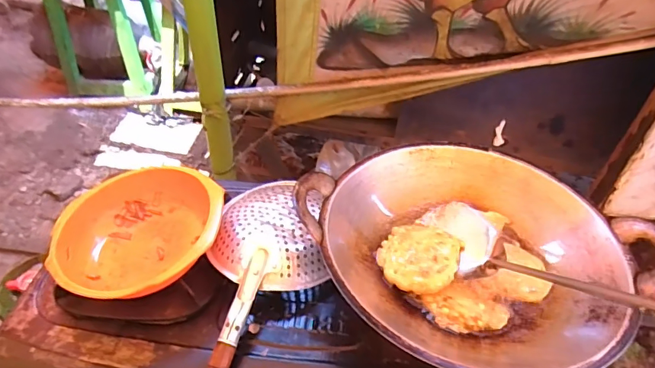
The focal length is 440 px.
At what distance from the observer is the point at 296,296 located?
54.8cm

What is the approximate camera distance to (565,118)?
44.16 inches

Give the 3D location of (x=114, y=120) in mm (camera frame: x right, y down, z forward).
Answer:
(-769, -227, 1594)

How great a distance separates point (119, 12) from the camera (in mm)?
1378

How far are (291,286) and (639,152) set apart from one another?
781 millimetres

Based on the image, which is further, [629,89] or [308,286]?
[629,89]

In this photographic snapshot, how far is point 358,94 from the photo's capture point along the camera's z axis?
975 millimetres

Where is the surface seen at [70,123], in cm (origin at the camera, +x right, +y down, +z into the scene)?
(-89.5, -20.9, 153.9)

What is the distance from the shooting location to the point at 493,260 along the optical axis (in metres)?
0.48

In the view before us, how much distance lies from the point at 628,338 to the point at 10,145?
177.1 cm

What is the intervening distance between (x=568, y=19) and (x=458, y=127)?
15.29 inches

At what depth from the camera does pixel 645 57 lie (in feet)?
3.23

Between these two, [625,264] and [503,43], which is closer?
[625,264]

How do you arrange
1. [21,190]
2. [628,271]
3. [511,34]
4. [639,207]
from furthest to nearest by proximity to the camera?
1. [21,190]
2. [639,207]
3. [511,34]
4. [628,271]

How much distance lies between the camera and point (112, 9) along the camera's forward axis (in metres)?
1.35

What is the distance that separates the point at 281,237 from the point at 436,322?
0.672 feet

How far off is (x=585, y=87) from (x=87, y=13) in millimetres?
1487

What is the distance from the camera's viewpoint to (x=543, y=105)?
43.61 inches

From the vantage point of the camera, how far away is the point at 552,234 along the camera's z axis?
546 millimetres

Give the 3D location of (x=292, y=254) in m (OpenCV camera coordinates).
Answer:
(-0.042, 0.085, 0.534)

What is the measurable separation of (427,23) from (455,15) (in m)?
0.05

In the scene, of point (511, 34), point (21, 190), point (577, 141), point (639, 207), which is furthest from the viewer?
point (21, 190)
